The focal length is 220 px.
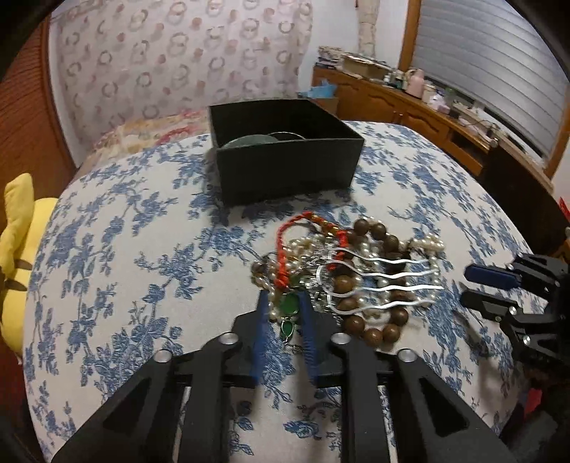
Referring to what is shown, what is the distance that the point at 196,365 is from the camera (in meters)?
0.06

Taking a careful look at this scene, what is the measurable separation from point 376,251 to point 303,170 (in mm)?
89

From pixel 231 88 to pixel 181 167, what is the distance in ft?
6.35

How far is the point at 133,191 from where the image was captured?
0.20 metres

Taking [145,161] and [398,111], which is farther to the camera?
[398,111]

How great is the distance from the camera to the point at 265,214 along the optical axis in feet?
0.60

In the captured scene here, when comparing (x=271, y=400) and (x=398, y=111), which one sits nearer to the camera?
(x=271, y=400)

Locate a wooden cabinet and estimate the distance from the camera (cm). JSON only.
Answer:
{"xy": [410, 103], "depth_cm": 105.5}

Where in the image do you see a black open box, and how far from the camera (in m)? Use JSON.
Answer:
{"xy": [281, 150], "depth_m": 0.155}

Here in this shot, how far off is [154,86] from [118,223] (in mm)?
1932

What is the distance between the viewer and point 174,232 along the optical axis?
0.16 metres

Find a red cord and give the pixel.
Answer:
(281, 242)

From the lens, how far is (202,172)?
0.713 feet

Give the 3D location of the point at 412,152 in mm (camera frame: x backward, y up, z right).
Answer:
(-303, 151, 215)

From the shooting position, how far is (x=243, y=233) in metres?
0.17

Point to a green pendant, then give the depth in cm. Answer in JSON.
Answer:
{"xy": [288, 307], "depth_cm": 12.8}

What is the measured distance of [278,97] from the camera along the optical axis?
1830 mm

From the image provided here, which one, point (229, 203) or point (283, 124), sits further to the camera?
point (283, 124)

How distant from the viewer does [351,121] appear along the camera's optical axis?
1.136 ft

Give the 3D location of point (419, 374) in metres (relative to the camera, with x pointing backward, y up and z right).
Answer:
(-0.054, -0.045, 0.046)

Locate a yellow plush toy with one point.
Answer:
(18, 249)

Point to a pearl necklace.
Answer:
(426, 246)

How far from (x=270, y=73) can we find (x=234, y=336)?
222.1 cm
